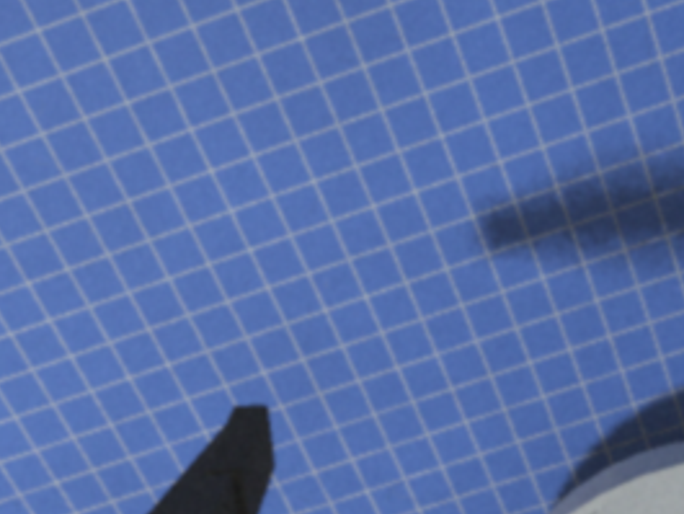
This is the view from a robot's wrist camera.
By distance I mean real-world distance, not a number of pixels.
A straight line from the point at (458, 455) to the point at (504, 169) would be 0.09 metres long.
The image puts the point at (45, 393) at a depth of 0.28 metres.
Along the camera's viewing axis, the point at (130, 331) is 0.27 metres out.
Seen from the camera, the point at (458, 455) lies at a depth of 0.28 metres.
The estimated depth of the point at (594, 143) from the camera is 0.24 metres.
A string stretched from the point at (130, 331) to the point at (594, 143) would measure 0.13 metres.
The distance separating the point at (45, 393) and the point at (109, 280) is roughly 0.04 metres.
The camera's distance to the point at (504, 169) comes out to 0.24 metres.
